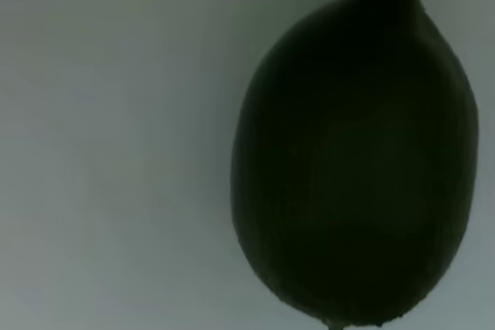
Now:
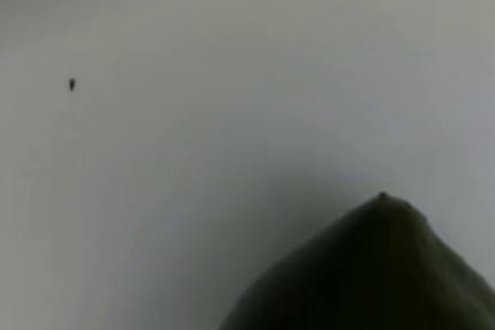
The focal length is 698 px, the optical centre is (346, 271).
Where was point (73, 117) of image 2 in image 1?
out of view
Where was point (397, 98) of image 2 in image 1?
out of view
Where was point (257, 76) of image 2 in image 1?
out of view
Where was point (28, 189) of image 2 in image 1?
out of view
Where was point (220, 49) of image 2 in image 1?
out of view
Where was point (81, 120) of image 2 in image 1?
out of view
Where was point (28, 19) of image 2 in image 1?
out of view
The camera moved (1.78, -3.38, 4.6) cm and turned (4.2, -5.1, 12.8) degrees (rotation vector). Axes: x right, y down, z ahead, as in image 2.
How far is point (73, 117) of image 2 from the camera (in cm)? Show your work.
Same point in image 1: out of view, so can't triangulate
Depth ≈ 12.8 cm
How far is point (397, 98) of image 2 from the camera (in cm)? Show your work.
Same point in image 1: out of view, so can't triangulate
Depth ≈ 13.3 cm
